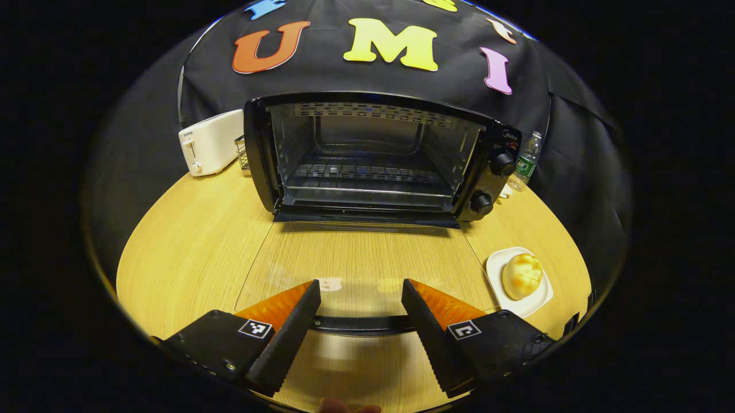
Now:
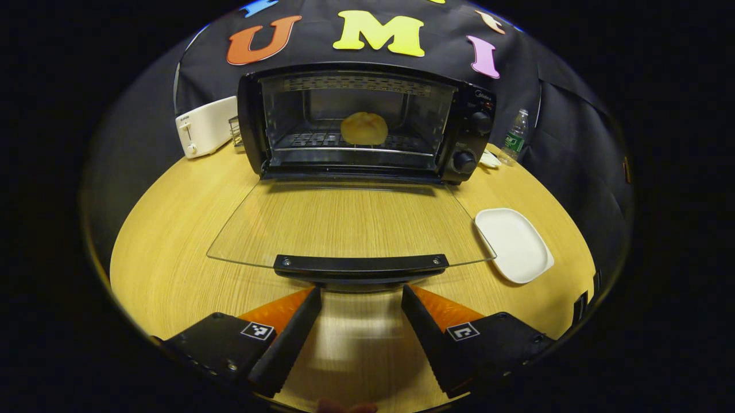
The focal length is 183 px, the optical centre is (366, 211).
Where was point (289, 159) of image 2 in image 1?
[302, 198]
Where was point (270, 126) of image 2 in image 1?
[281, 161]
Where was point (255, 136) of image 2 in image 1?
[266, 172]
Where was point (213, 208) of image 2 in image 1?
[224, 243]
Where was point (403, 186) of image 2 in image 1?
[419, 226]
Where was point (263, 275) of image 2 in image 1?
hidden
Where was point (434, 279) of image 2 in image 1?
hidden
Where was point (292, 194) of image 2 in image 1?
[307, 234]
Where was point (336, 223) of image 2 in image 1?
[355, 271]
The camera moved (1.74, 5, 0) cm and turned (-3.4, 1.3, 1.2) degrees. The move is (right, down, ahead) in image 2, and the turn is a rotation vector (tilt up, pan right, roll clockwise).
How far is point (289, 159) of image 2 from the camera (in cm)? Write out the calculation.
Same point in image 1: (302, 198)
Lens distortion: too large to triangulate
Depth by eye ~ 23.5 cm
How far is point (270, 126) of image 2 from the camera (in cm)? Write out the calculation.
Same point in image 1: (281, 161)
Lens distortion: too large to triangulate
Depth by eye ~ 20.3 cm
